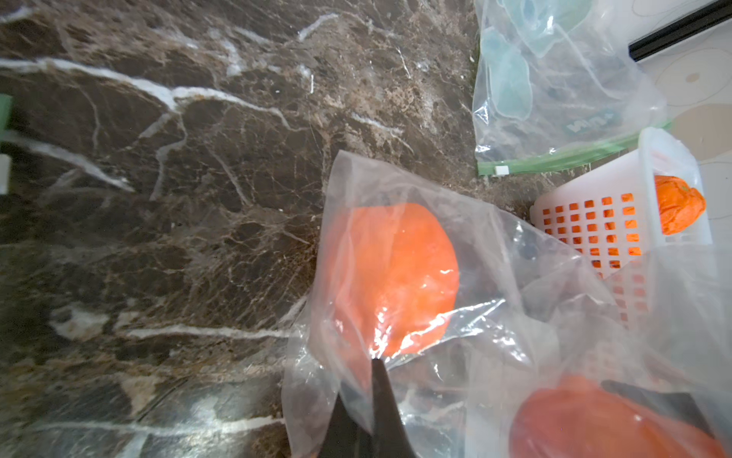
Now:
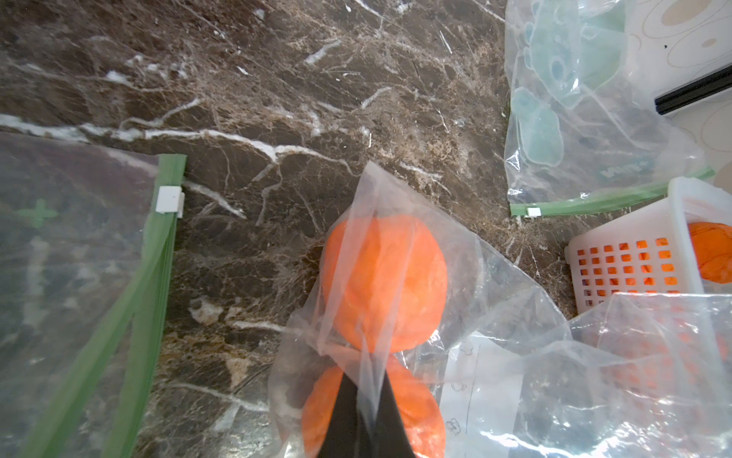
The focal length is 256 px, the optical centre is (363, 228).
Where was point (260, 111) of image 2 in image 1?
[144, 35]
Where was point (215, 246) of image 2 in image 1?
[85, 232]
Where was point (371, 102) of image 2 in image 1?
[311, 32]
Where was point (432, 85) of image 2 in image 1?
[390, 16]
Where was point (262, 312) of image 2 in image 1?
[171, 313]
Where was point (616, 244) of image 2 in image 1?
[582, 202]
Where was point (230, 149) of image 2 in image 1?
[97, 90]
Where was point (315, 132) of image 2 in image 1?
[233, 69]
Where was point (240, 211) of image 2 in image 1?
[123, 181]
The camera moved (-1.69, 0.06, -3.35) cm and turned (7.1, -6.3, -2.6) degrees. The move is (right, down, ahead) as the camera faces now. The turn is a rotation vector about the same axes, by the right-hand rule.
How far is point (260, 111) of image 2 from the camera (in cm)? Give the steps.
Same point in image 1: (144, 35)
Lens distortion: small, but non-square pixels can throw off triangulation
Depth ≈ 18.0 cm
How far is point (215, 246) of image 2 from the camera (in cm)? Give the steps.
Same point in image 1: (85, 232)
Lens distortion: small
With the camera's turn undone = (85, 232) rotated by (-7.1, 6.3, 2.6) degrees = (138, 251)
Parallax in x = 138 - 215 = -77 px
Pixels from centre = 138 - 363 = -225 px
Depth = (focal length * move right - pixels from centre * move ahead) / parallax = (256 * (-1.69) - (-225) * (-3.35)) / (-77) = (-432.64 - 753.75) / (-77) = -1186.39 / (-77) = 15.4 cm
